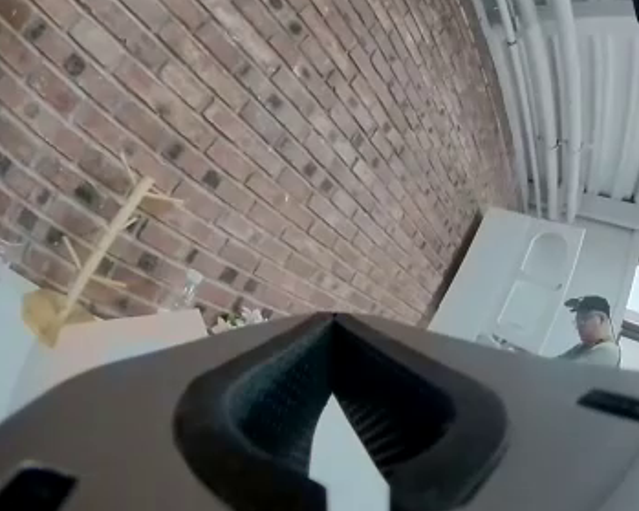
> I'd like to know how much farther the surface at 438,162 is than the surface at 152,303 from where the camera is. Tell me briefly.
46.3 cm farther.
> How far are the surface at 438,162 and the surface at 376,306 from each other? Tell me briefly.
Best guess: 67.6 cm.
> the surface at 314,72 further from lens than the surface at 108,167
yes
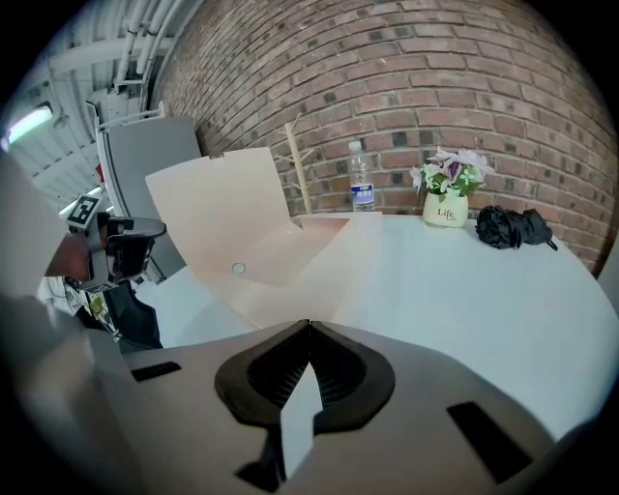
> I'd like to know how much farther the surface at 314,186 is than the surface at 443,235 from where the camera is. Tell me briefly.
26.8 cm farther.
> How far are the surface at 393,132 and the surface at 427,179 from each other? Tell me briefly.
Best guess: 18.7 cm.
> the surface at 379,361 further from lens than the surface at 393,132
no
